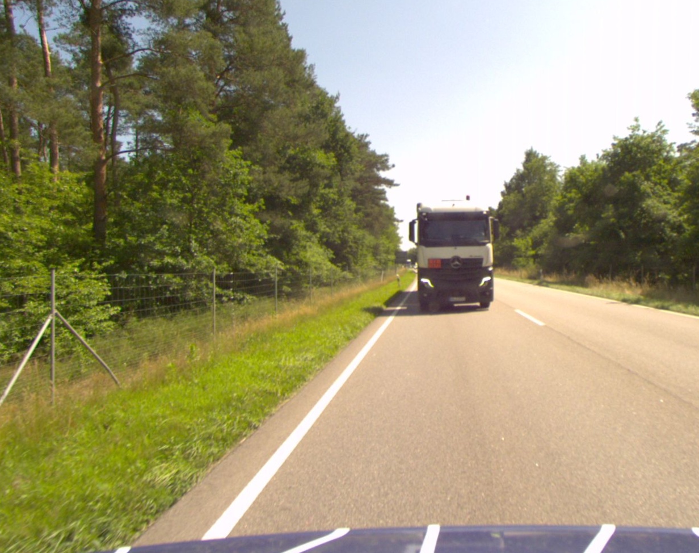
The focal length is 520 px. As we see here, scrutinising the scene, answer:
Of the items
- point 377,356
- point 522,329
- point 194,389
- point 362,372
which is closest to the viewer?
point 194,389

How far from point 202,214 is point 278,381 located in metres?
14.1

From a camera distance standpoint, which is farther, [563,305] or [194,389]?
[563,305]

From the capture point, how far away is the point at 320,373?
27.1 ft

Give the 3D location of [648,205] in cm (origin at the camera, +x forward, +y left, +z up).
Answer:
(2791, -1765, 419)

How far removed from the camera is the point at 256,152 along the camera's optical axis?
2607cm

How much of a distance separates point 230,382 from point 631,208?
3588cm

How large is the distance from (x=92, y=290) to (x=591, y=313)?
1442 cm

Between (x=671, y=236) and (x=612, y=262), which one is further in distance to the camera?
(x=612, y=262)

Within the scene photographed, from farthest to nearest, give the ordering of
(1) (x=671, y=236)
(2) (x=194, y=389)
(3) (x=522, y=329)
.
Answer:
(1) (x=671, y=236), (3) (x=522, y=329), (2) (x=194, y=389)

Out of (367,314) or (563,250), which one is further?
(563,250)

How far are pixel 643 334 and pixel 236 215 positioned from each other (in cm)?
1564

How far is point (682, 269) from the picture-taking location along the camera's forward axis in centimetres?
2588

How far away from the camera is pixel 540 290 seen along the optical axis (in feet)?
86.4

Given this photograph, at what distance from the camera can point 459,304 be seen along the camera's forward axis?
20.3 meters

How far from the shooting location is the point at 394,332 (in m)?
12.6

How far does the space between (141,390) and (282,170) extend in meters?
21.1

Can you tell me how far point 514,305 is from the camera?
18.4 metres

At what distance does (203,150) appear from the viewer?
19186 millimetres

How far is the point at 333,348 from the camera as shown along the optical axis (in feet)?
33.5

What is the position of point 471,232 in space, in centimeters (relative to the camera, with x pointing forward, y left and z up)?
(1831, -451, 159)

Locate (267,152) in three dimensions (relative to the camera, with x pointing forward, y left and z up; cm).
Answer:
(2670, 385, 616)

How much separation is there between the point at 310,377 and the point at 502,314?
9.42 meters
